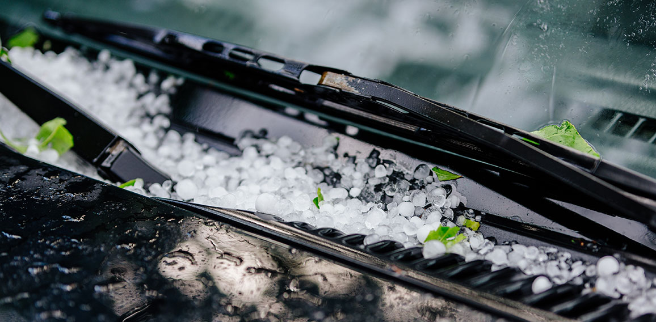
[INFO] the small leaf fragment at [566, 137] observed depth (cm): 35.7
